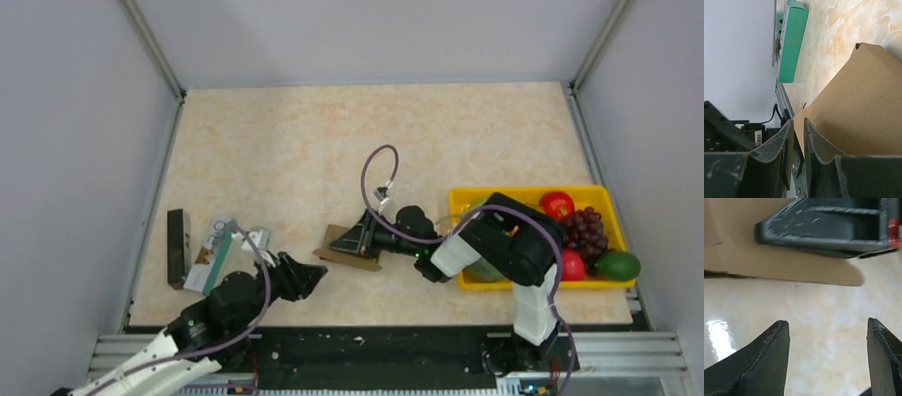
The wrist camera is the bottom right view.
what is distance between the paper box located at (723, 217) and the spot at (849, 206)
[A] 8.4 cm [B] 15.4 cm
[A] 8.4 cm

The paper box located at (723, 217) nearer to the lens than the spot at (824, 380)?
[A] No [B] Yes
[B] Yes

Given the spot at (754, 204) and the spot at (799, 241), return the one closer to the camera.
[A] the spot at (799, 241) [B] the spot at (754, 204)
[A] the spot at (799, 241)

